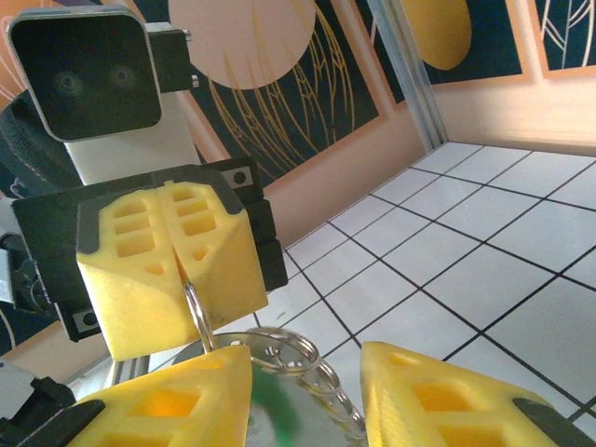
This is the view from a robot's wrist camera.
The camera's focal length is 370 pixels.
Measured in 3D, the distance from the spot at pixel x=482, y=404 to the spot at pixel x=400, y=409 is 0.014 meters.
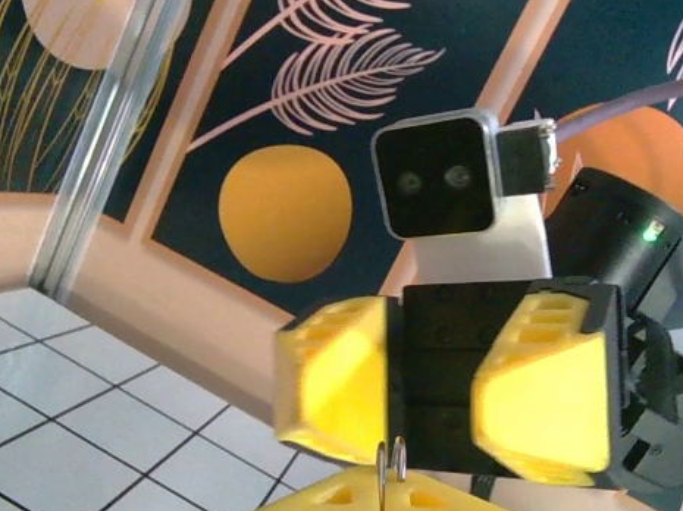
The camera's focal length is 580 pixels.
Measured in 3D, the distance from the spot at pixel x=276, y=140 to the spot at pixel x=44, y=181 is 0.291 meters.
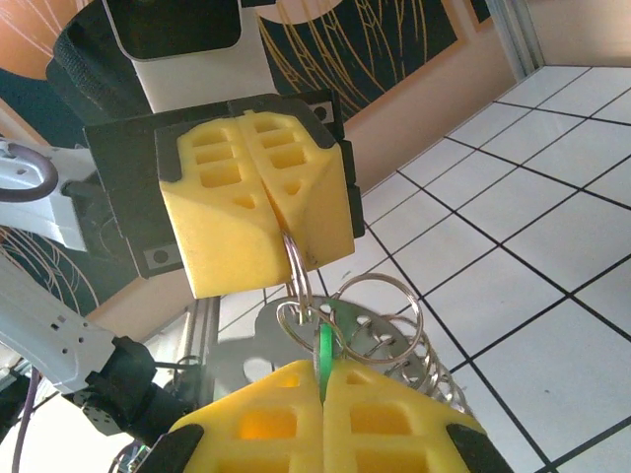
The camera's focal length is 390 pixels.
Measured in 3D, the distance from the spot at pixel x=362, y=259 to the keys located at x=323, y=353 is 0.467 meters.
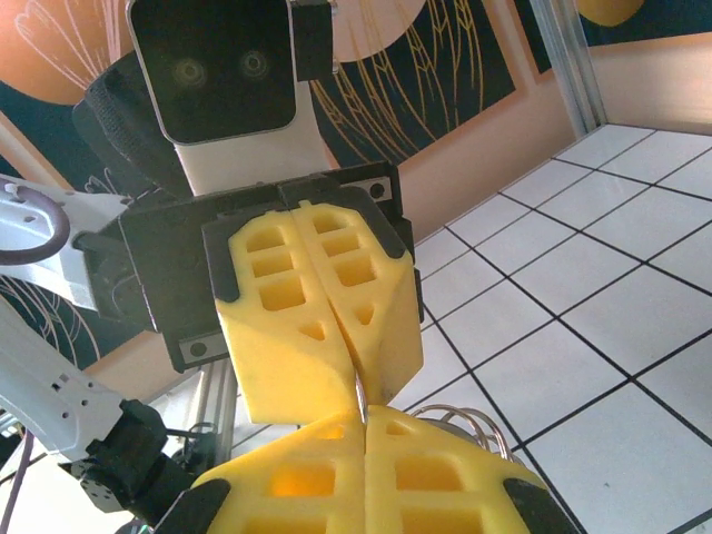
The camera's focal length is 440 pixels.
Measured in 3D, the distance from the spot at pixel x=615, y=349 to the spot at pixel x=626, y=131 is 0.415 meters.
